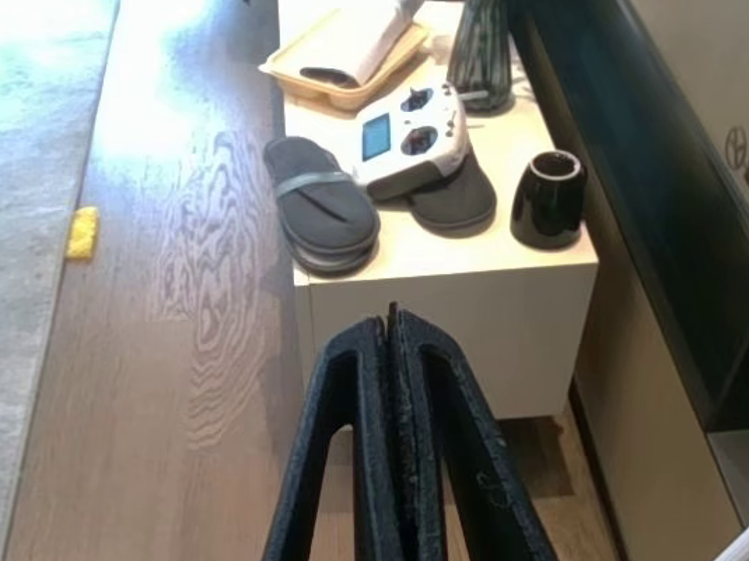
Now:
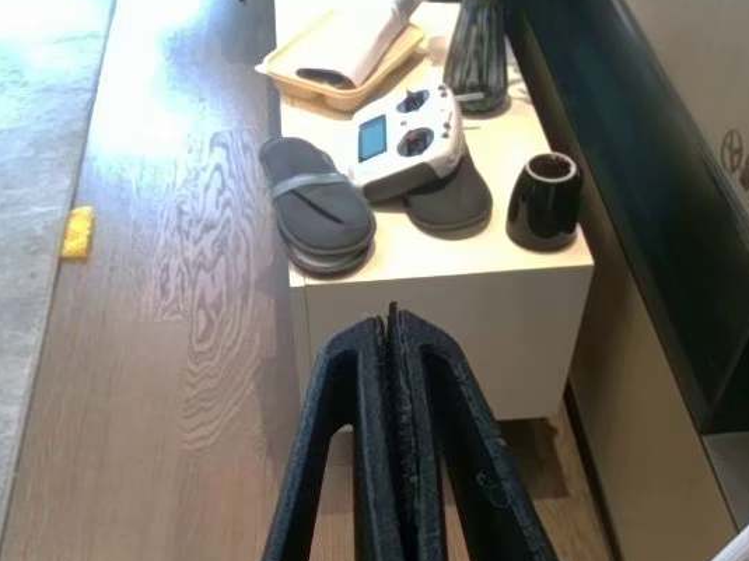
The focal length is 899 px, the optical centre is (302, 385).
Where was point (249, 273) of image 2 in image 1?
[254, 272]
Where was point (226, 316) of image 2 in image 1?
[230, 316]
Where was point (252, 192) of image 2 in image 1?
[256, 191]
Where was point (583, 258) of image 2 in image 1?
[587, 255]
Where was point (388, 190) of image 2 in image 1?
[392, 189]
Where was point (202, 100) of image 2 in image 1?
[206, 100]
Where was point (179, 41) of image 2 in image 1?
[184, 41]
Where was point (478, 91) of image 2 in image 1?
[482, 89]
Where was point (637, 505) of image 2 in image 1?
[643, 503]
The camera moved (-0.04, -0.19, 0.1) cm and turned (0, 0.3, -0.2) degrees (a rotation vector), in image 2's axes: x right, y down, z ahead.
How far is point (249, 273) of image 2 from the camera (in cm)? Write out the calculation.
Same point in image 1: (254, 272)
Lens distortion: small
Corrected for the turn = (254, 272) rotated by (0, -0.3, 0.2) degrees = (250, 272)
Shift in x = 250 - 249 = 1 px, too small to triangulate
Estimated depth: about 173.7 cm
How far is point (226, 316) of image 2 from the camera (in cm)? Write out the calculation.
Same point in image 1: (230, 316)
Lens distortion: small
Corrected for the turn = (230, 316) rotated by (0, -0.3, 0.2) degrees = (226, 316)
Shift in x = 226 - 226 = 0 px, too small to triangulate
Estimated depth: about 166.2 cm
